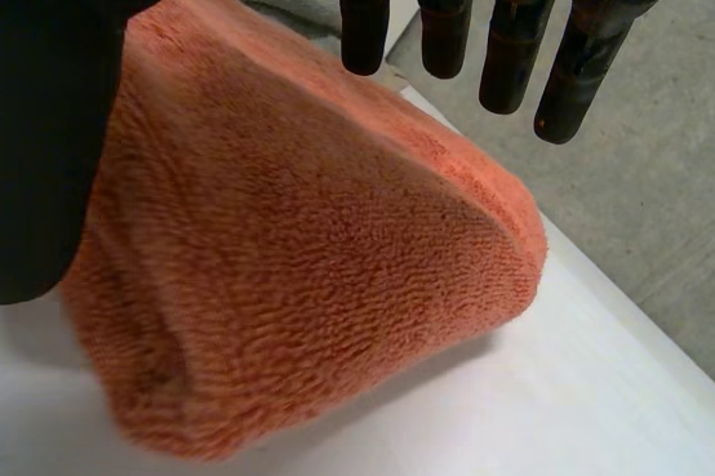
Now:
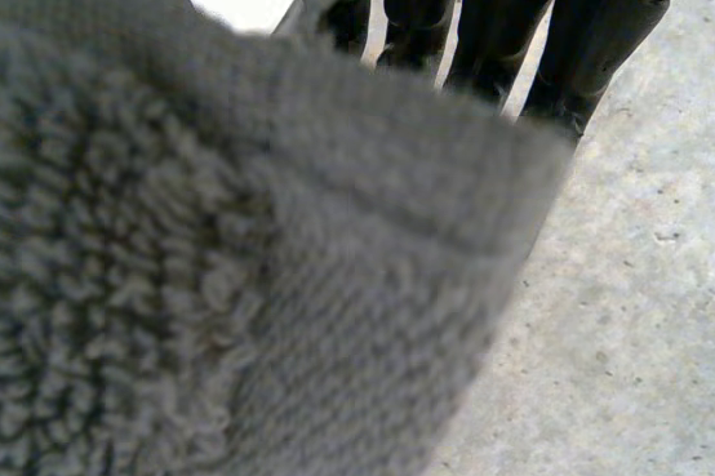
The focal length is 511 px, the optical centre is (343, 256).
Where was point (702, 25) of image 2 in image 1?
out of view
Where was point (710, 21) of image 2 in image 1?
out of view
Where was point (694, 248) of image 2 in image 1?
out of view
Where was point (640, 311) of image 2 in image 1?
out of view
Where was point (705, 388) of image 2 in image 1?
out of view
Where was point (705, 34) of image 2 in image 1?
out of view
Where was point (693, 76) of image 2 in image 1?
out of view
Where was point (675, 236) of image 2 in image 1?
out of view
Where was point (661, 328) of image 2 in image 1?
out of view
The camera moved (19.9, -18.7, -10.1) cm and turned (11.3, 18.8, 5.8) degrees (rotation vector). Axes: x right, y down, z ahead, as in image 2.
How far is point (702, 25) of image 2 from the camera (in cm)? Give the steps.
Same point in image 1: out of view, so can't triangulate
Depth ≈ 64.9 cm
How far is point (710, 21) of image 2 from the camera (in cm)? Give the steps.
Same point in image 1: out of view, so can't triangulate
Depth ≈ 64.6 cm
